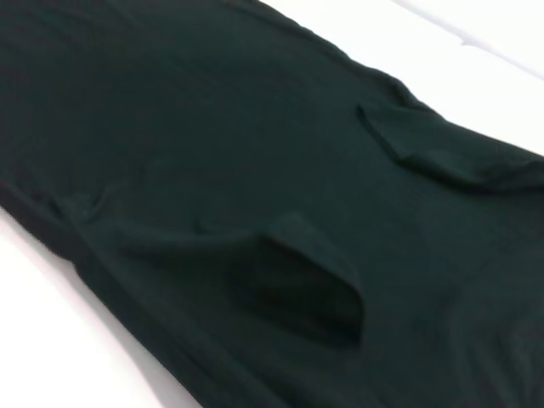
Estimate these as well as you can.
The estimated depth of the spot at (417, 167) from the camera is 47.2 cm.
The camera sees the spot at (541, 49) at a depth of 85.7 cm.
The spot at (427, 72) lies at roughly 70.7 cm from the camera.
